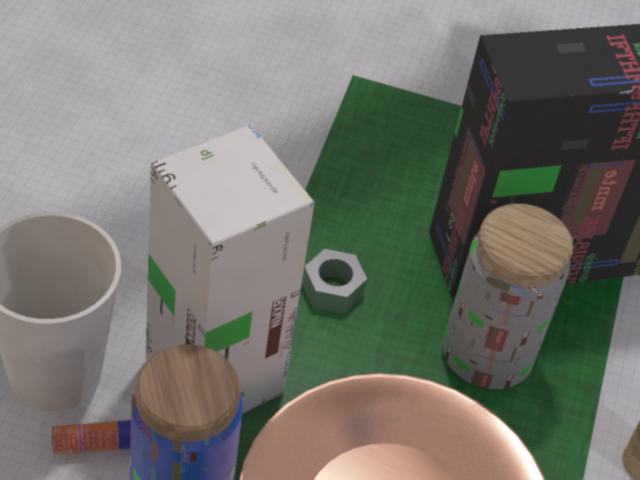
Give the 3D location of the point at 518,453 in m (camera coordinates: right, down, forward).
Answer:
(0.128, 0.138, 0.931)

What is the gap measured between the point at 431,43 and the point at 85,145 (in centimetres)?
30.9

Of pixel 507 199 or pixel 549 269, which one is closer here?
pixel 549 269

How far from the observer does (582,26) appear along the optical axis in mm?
1243

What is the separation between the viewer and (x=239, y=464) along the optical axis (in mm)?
927

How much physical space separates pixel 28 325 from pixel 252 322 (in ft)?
0.436

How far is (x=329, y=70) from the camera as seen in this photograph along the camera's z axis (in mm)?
1174

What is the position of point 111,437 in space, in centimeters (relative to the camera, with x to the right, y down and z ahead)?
(-13.2, 12.5, 91.3)

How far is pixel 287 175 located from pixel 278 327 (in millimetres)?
115

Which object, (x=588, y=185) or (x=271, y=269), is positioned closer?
(x=271, y=269)

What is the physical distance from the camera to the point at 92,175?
1074 millimetres

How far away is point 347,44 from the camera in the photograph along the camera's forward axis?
119.6 cm

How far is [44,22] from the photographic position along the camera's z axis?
1.173 m

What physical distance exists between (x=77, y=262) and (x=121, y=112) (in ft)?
0.742

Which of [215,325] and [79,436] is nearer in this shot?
[215,325]

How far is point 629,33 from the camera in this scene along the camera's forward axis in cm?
93.6

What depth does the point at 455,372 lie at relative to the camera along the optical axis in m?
0.985
